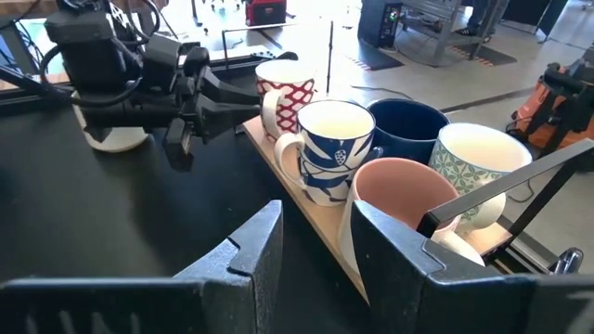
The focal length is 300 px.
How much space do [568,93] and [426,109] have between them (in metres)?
1.901

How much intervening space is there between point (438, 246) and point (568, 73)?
2304mm

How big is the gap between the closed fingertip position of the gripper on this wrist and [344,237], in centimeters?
20.0

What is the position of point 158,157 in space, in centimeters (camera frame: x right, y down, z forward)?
(-22.4, -1.7, 49.8)

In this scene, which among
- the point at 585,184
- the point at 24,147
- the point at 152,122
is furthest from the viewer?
the point at 585,184

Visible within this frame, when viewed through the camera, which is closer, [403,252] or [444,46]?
[403,252]

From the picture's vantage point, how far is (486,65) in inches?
122.27

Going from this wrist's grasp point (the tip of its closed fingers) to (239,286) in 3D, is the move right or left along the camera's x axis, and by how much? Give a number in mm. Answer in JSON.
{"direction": "left", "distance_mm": 20}

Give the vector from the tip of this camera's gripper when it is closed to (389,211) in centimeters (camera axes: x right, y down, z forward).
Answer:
(8.8, 2.7, 20.1)

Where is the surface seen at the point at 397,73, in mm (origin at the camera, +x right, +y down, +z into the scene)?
(979, -881, 2827)

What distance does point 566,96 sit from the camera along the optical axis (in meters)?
1.676

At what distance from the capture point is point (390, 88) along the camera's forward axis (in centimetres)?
257.0

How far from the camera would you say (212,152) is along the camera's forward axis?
51.3cm

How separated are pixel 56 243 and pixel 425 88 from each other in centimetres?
277.9

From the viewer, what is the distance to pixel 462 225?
0.885ft

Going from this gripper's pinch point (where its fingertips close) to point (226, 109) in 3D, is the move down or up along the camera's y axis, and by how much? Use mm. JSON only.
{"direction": "up", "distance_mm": 86}

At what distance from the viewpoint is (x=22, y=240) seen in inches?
14.26

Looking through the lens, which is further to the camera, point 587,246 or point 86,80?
point 587,246

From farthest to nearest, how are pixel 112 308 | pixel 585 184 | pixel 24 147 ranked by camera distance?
1. pixel 585 184
2. pixel 24 147
3. pixel 112 308

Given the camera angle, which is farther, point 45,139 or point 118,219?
point 45,139

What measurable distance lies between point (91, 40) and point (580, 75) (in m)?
2.273

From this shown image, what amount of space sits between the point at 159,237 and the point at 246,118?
0.602 ft

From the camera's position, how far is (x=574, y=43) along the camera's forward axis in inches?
137.93

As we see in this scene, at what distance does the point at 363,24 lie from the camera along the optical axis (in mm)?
3221

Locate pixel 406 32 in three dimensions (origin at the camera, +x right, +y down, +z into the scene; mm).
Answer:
(1280, -1528, 3381)

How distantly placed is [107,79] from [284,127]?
21.4 cm

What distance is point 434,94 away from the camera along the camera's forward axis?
2.542 metres
